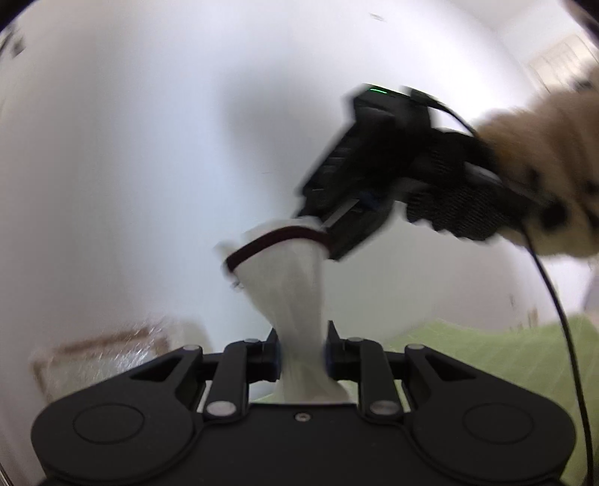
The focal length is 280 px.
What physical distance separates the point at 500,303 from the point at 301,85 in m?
0.738

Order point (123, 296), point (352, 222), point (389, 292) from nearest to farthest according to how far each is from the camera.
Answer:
point (352, 222) → point (123, 296) → point (389, 292)

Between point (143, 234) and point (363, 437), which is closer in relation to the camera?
point (363, 437)

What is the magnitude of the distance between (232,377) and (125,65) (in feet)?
2.031

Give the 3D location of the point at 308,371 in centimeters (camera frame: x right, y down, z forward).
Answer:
(0.1, 5.2, 11.6)

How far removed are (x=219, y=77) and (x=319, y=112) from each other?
0.211m

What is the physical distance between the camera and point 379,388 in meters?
0.068

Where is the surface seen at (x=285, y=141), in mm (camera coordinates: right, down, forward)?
(-37, -204, 472)

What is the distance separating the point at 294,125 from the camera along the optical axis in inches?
18.91

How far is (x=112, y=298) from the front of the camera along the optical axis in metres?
0.350

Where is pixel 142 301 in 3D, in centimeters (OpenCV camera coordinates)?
(-24.5, 7.1, 36.4)

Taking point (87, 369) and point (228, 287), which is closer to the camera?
point (87, 369)

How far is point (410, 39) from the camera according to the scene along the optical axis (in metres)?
0.626

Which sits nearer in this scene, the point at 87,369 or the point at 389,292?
the point at 87,369

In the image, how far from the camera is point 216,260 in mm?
410

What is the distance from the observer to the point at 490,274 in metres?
0.625

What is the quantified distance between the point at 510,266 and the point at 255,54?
2.802ft

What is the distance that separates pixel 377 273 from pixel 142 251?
1.362 ft

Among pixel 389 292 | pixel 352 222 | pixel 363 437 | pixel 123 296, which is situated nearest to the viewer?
pixel 363 437

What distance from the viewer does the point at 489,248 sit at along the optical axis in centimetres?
63.2

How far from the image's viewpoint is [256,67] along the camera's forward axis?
0.464 metres

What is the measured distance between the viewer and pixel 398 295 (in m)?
0.532

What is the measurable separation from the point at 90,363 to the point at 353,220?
1.101 feet
